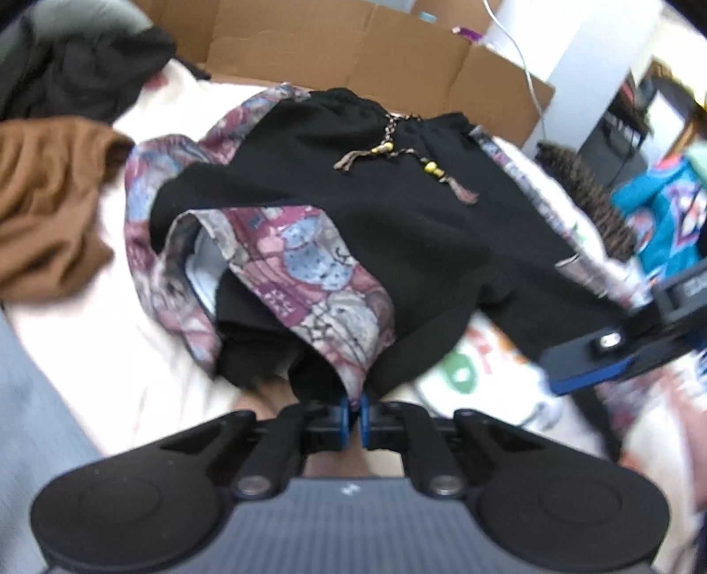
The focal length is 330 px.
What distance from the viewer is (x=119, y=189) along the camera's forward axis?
7.85 inches

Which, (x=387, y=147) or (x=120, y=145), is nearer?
(x=120, y=145)

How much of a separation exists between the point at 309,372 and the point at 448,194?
0.241m

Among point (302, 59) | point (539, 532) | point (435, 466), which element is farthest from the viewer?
point (302, 59)

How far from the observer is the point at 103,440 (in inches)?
4.35

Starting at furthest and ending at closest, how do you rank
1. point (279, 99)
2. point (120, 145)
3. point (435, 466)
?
1. point (279, 99)
2. point (120, 145)
3. point (435, 466)

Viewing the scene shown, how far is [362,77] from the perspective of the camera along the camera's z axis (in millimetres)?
505

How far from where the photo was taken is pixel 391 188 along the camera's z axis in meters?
0.281

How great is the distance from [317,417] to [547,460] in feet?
0.226

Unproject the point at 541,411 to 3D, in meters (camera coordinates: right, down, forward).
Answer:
(0.138, 0.074, 0.203)

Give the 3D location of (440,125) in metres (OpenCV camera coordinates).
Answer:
(0.130, -0.278, 0.423)

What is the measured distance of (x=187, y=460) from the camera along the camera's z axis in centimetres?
6.2

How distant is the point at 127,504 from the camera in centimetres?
4.3

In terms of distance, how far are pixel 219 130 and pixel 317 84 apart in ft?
1.332

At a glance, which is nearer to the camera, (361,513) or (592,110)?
(361,513)

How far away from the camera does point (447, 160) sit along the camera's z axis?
36.4 cm

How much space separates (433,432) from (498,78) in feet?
2.313

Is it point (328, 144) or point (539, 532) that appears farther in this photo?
point (328, 144)

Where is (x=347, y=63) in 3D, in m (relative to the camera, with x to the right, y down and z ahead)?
(-0.013, -0.462, 0.484)

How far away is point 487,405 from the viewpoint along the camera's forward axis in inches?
7.94

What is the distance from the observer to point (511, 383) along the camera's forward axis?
0.216 metres

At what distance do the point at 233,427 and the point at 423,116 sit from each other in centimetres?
67.6

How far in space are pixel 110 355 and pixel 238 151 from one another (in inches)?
7.28
